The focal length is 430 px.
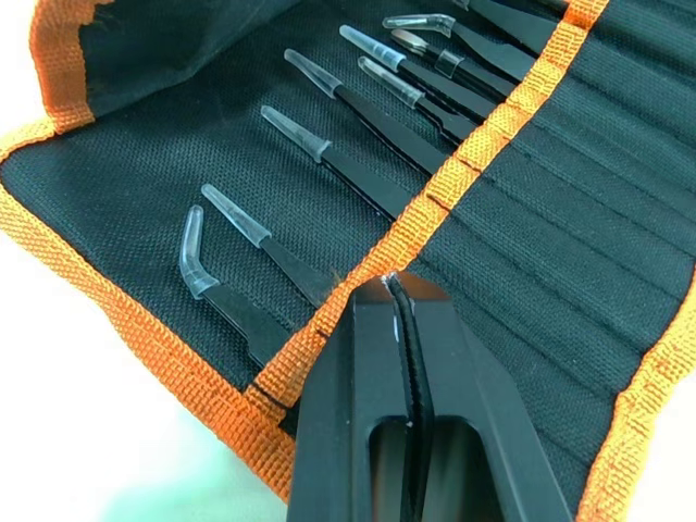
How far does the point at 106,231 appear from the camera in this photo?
0.335 ft

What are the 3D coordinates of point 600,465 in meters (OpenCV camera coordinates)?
(0.051, 0.042, 0.085)

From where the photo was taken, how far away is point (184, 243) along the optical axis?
4.10 inches

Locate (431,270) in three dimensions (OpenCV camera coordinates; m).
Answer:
(0.020, 0.003, 0.104)

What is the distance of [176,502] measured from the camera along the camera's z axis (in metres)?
0.086

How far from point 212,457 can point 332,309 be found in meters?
0.040

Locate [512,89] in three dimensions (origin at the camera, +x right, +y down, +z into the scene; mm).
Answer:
(50, -51, 127)

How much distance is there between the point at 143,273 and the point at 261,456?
0.166 ft

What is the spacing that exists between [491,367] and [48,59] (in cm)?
11.3

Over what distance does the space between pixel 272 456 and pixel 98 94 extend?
0.101 metres

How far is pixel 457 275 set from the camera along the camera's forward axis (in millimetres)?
103

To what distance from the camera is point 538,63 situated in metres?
0.132

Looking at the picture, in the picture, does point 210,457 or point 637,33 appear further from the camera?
point 637,33

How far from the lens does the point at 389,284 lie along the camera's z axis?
9.1 cm

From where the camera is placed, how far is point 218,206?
0.359 ft

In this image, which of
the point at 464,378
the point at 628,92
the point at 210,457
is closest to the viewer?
the point at 464,378

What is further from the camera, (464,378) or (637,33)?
(637,33)

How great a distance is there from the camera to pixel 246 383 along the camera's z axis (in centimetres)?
9.2

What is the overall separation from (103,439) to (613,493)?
10.5cm

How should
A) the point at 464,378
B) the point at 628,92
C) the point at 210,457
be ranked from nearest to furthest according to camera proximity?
the point at 464,378
the point at 210,457
the point at 628,92

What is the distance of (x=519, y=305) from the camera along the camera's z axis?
0.330 feet
